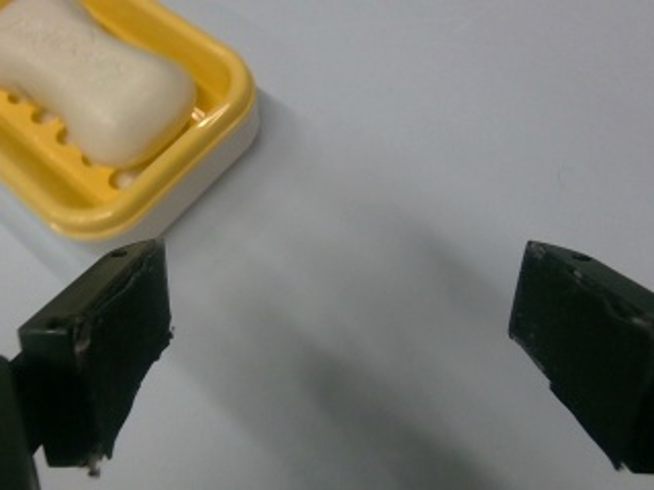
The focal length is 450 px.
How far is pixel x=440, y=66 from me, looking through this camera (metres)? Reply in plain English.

I'd estimate 0.218 metres.

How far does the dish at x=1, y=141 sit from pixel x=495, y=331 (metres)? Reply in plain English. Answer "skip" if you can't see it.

Approximately 0.204 metres.

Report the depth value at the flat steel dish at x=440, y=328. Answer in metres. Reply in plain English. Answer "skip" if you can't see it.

skip

